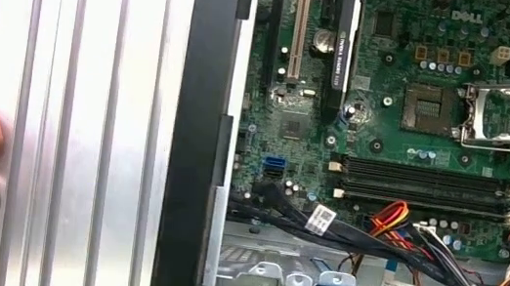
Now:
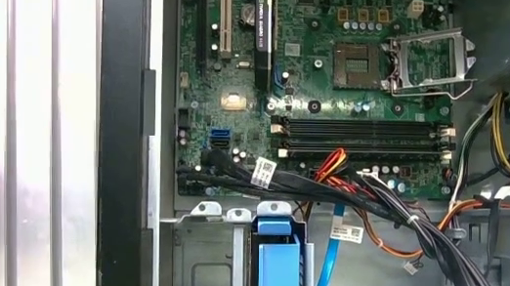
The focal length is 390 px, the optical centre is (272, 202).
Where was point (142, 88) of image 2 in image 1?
[217, 135]
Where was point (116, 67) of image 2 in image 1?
[194, 110]
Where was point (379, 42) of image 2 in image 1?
[455, 86]
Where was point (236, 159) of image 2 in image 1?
[289, 192]
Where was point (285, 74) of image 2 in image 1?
[352, 109]
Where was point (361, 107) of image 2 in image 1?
[427, 153]
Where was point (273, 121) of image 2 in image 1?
[332, 158]
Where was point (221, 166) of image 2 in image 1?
[275, 204]
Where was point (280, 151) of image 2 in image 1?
[336, 191]
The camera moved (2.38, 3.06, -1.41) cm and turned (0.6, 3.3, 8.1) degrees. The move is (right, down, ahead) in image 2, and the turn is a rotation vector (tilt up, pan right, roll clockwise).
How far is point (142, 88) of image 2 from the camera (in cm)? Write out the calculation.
In image 1: (217, 135)
Lens distortion: small
Without the rotation = (217, 135) rotated by (-0.6, -3.3, -8.1) degrees = (185, 149)
Disparity in y = 149 - 88 = 61 px
Pixels from centre = 149 - 202 = -53 px
Depth = (focal length * move down - pixels from centre * move ahead) / disparity = (390 * 3.06 - (-53) * (-1.41)) / 61 = (1193.4 - 74.73) / 61 = 1118.67 / 61 = 18.3 cm
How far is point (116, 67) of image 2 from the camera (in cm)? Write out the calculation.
In image 1: (194, 110)
Lens distortion: small
Without the rotation = (194, 110) rotated by (-0.6, -3.3, -8.1) degrees = (158, 127)
Disparity in y = 127 - 67 = 60 px
Pixels from centre = 127 - 202 = -75 px
Depth = (focal length * move down - pixels from centre * move ahead) / disparity = (390 * 3.06 - (-75) * (-1.41)) / 60 = (1193.4 - 105.75) / 60 = 1087.65 / 60 = 18.1 cm
